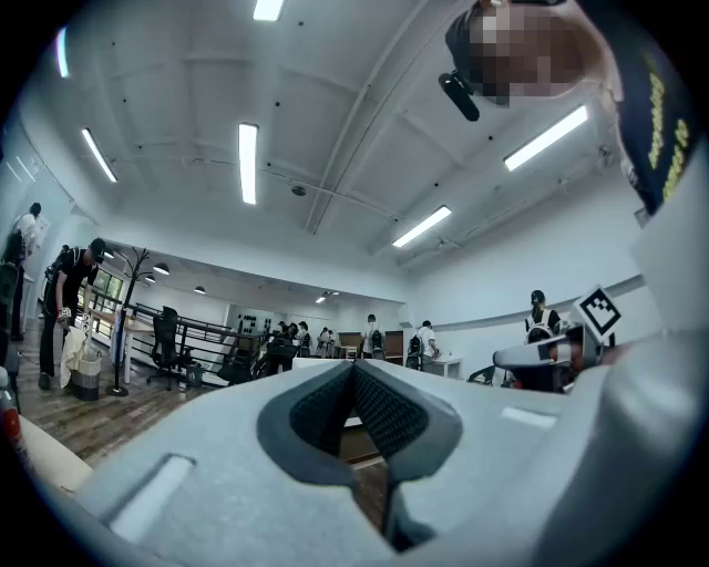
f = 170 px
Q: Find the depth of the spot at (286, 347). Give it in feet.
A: 8
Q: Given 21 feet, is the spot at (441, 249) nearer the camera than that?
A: Yes.
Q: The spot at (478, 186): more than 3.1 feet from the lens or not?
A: Yes.
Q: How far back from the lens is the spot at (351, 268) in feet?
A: 13
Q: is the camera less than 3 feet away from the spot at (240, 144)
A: No.
